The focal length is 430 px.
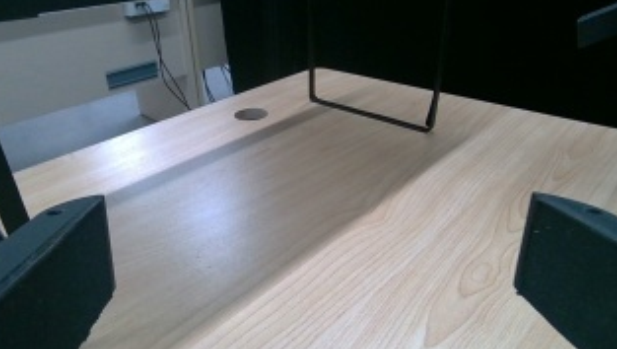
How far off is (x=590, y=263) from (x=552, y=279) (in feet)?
0.034

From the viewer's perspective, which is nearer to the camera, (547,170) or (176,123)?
(547,170)

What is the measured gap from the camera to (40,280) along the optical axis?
63 mm

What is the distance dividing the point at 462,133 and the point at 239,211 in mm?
396

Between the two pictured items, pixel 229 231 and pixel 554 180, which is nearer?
pixel 229 231

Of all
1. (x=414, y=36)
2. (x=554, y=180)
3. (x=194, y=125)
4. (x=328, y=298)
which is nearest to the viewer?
(x=328, y=298)

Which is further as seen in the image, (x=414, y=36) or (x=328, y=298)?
(x=414, y=36)

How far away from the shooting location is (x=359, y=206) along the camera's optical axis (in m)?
0.524

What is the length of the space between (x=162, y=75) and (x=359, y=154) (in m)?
1.536

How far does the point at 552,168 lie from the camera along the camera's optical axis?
596mm

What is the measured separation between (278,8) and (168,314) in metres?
1.518

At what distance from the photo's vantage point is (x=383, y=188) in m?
0.563

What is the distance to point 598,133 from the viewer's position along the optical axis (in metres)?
0.690

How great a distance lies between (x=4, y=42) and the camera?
4.599 ft

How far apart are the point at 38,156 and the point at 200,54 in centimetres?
98.0

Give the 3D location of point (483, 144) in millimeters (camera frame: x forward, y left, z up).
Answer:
(671, -261, 44)

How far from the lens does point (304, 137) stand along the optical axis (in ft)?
2.348

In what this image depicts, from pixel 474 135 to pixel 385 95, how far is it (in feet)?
0.775

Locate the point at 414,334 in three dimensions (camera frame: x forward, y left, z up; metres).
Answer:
(0.350, -0.084, -0.128)

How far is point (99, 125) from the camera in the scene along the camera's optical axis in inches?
92.97

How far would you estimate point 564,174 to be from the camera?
580mm

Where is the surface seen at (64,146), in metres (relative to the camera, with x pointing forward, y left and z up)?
(2.140, 1.287, 0.147)

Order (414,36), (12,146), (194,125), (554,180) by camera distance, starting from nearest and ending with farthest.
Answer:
1. (554,180)
2. (194,125)
3. (414,36)
4. (12,146)
